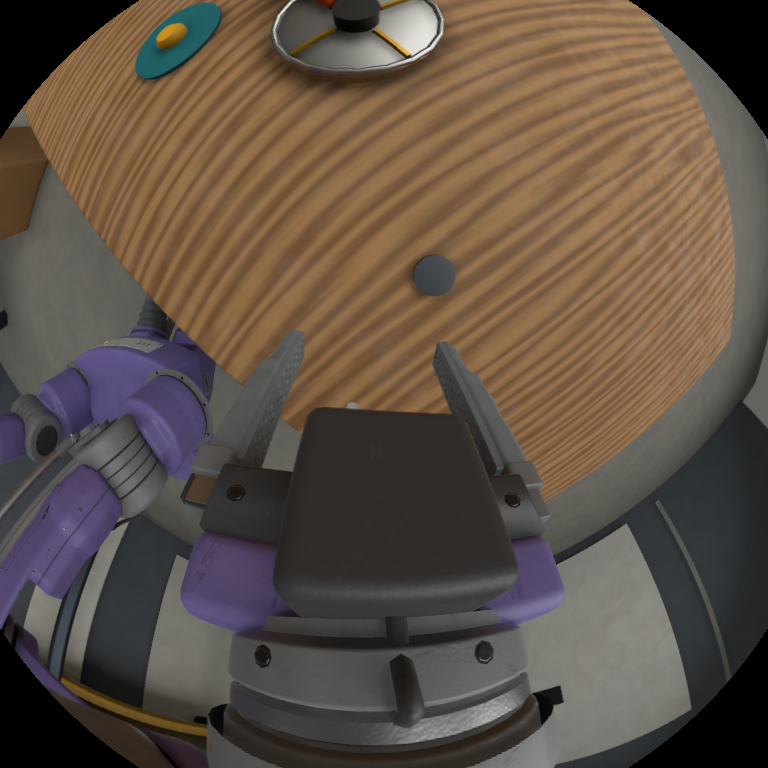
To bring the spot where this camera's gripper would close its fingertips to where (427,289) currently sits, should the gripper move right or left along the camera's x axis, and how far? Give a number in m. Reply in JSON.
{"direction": "right", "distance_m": 0.053}

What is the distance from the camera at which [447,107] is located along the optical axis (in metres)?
0.164

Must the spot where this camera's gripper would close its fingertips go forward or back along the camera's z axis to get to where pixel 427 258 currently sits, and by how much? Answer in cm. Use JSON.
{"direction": "forward", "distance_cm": 8.4}

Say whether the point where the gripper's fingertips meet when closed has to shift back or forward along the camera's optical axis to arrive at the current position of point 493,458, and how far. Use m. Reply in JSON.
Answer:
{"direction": "back", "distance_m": 0.080}

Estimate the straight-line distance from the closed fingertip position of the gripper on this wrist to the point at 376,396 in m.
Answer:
0.185

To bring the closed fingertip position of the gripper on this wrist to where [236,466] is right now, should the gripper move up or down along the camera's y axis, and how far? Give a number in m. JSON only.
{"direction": "down", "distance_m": 0.043}

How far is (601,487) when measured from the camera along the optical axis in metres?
2.187

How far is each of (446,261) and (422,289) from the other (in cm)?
3.9

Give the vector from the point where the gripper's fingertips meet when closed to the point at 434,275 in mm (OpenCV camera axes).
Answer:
(60, -88, 94)

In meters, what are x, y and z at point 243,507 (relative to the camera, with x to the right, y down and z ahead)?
(-0.031, 0.027, 0.051)

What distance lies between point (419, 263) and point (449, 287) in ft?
0.134

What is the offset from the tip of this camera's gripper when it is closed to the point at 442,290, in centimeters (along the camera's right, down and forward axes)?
(6.9, -7.5, 10.3)

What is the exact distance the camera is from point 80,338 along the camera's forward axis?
101.2 cm

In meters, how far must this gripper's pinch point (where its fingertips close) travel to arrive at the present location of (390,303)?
0.133

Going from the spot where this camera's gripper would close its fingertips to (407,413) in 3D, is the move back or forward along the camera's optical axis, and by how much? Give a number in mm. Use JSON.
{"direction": "back", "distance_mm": 115}

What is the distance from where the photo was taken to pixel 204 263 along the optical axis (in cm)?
24.0

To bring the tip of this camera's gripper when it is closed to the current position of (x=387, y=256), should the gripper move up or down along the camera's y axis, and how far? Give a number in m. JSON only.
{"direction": "up", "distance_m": 0.105}

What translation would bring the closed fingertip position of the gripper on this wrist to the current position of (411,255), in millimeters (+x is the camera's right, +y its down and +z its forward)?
(36, -107, 88)

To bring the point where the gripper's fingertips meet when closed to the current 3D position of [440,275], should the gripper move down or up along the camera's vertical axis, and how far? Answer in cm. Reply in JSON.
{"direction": "up", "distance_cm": 8.8}

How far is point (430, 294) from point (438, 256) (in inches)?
1.62
